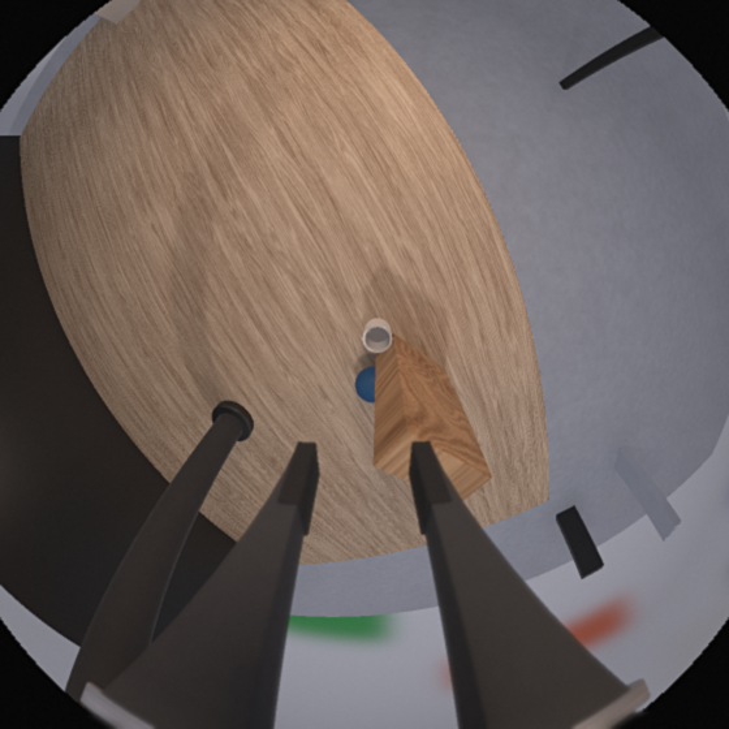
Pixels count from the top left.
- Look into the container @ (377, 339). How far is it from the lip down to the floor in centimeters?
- 3.4 centimetres
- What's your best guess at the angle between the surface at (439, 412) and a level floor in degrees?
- 90°
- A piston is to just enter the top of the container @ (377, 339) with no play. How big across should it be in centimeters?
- 3.5 centimetres
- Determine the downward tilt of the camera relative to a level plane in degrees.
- 65°
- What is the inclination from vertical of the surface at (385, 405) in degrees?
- 0°
